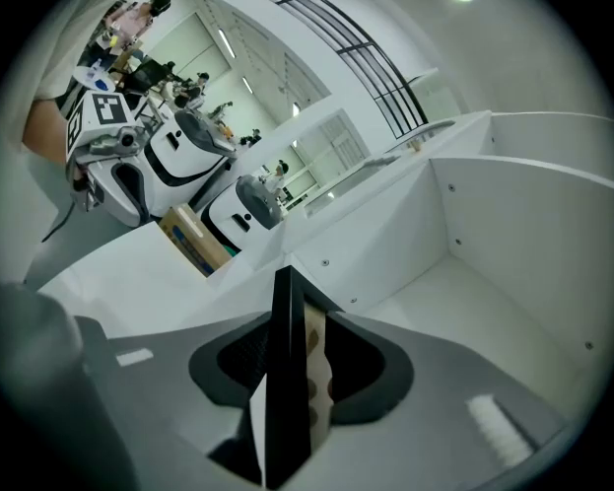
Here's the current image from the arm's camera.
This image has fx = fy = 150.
Which is farther away in this picture, the spot at pixel (406, 238) or the spot at pixel (376, 130)? The spot at pixel (376, 130).
Could you estimate how far the spot at pixel (216, 144) is from the camera? Give it in inches. 36.2 inches.
From the camera's point of view, which is nearer: the spot at pixel (233, 235) or the spot at pixel (386, 253)? The spot at pixel (386, 253).
Find the depth of the spot at pixel (366, 306). Give it in inches. 12.6 inches.
